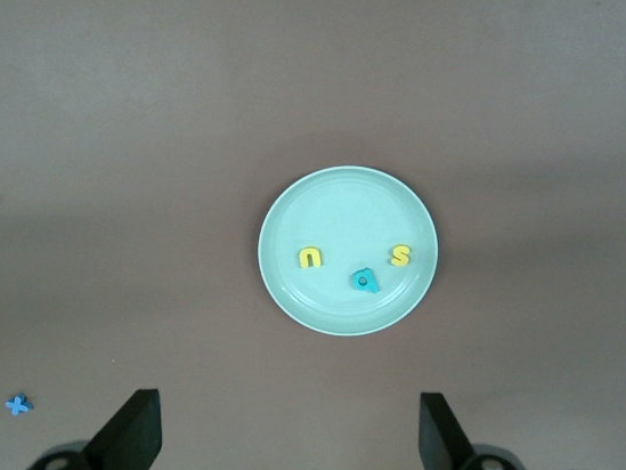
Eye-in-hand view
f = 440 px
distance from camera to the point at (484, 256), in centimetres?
roughly 50.8 centimetres
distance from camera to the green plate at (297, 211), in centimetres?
roughly 49.6 centimetres
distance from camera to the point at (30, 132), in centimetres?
roughly 49.1 centimetres
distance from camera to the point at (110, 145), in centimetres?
roughly 49.1 centimetres
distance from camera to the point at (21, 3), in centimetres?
roughly 45.5 centimetres
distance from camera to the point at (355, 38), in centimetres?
roughly 45.0 centimetres
